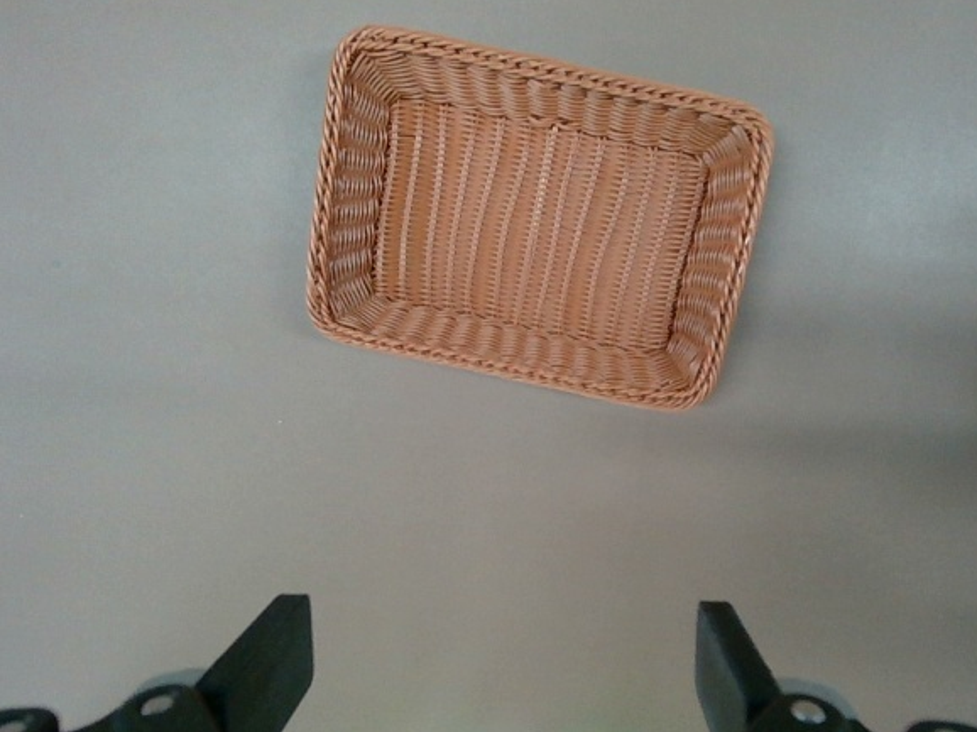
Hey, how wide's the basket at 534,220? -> 34.6 cm.
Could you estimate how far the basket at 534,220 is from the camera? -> 57.3 cm.
